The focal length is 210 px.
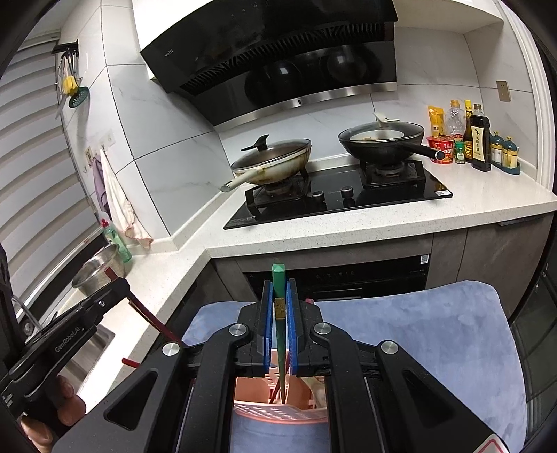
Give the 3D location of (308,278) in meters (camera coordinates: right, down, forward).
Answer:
(0.088, 0.133, 0.644)

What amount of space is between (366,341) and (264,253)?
379mm

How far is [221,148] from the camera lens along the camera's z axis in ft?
3.474

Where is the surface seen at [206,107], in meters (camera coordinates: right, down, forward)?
(-0.337, -0.583, 0.831)

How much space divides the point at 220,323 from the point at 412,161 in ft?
2.459

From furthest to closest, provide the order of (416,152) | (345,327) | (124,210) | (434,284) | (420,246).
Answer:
(124,210) > (434,284) > (420,246) > (416,152) > (345,327)

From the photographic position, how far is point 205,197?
90.3 cm

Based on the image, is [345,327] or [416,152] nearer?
[345,327]

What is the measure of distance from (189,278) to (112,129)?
57.6 cm

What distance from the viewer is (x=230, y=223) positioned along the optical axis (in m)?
0.749

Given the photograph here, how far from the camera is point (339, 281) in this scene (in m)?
0.626

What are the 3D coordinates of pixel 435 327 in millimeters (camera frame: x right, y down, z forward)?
(266, 159, 273)

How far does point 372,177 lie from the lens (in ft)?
2.279

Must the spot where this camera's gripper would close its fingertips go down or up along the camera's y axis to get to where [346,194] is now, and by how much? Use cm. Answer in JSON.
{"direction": "up", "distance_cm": 15.5}

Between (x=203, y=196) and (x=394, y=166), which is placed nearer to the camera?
(x=394, y=166)

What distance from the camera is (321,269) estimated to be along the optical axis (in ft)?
2.021

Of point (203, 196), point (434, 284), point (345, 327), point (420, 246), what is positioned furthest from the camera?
point (203, 196)

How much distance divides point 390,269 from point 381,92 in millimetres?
771

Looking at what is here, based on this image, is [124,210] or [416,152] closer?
[416,152]

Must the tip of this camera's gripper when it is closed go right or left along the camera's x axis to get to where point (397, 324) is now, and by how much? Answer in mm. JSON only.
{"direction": "right", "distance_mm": 204}

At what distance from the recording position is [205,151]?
36.34 inches

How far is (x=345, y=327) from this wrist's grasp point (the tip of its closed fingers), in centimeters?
28.1

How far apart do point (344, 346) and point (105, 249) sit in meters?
1.003

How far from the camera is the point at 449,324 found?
263mm

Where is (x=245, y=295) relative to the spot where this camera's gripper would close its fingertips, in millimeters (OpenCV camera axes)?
(-125, 188, 635)

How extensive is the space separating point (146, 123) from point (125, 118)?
0.317 ft

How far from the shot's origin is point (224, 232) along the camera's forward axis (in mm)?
716
